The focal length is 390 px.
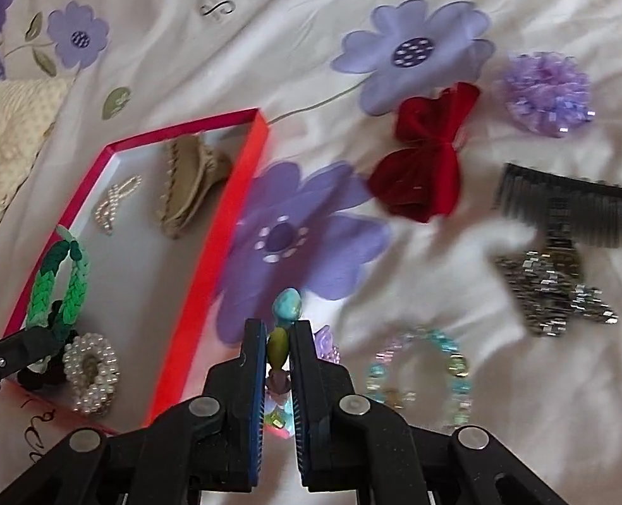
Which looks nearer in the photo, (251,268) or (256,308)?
(256,308)

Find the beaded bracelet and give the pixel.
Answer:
(423, 375)

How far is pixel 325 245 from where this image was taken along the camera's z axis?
25.6 centimetres

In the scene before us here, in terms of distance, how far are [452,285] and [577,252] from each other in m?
0.082

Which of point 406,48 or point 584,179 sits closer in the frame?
point 584,179

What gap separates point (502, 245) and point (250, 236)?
17.7cm

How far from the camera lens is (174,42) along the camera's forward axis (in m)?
0.454

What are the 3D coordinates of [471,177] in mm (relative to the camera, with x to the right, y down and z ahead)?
(112, -50, 250)

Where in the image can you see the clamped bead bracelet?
(287, 306)

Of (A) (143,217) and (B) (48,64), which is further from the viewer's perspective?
(B) (48,64)

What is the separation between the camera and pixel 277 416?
0.125 m

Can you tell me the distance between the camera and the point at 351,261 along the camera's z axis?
24.6 centimetres

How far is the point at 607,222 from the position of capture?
0.190m

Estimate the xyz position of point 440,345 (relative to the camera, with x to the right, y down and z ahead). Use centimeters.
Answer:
(7.0, 5.0, 19.8)

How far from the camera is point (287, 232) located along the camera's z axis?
285 millimetres

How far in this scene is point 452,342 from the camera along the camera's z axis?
19.7 cm

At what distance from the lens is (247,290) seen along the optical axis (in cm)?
26.3

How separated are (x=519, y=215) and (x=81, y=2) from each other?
668 millimetres

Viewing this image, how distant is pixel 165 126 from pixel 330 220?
248 millimetres
